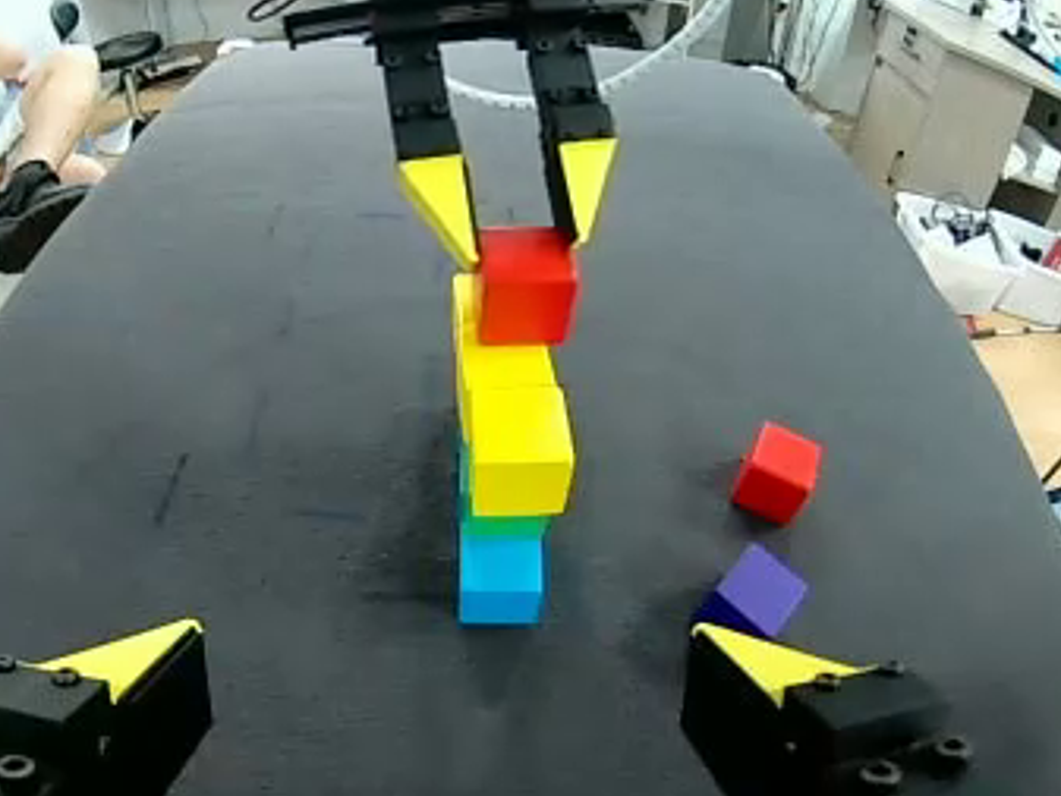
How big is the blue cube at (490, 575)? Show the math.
Actual size ≈ 3.0 cm
Edge pixels: (461, 575), (543, 575)
Apparent size = 543 - 461 = 82 px
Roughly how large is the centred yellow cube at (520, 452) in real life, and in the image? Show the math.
Actual size ≈ 4.0 cm
Edge pixels: (516, 389), (525, 514)
Apparent size = √((525 - 516)² + (514 - 389)²) = 125 px
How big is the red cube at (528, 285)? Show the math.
Actual size ≈ 4.0 cm
Edge pixels: (528, 228), (528, 344)
Apparent size = 344 - 228 = 116 px
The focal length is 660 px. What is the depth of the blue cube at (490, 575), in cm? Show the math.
Depth = focal length · actual size / apparent size = 660 · 3.0 / 82 = 24.1 cm
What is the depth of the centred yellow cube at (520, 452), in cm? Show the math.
Depth = focal length · actual size / apparent size = 660 · 4.0 / 125 = 21.1 cm
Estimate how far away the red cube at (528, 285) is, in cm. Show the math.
Depth = focal length · actual size / apparent size = 660 · 4.0 / 116 = 22.8 cm
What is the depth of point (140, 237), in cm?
43.2
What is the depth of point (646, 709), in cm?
22.4
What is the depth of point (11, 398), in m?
0.328
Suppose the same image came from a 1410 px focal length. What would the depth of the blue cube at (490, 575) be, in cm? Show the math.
Depth = focal length · actual size / apparent size = 1410 · 3.0 / 82 = 51.6 cm
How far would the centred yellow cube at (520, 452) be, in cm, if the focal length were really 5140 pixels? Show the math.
Depth = focal length · actual size / apparent size = 5140 · 4.0 / 125 = 164.5 cm
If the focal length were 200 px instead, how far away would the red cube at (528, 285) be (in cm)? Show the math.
Depth = focal length · actual size / apparent size = 200 · 4.0 / 116 = 6.9 cm
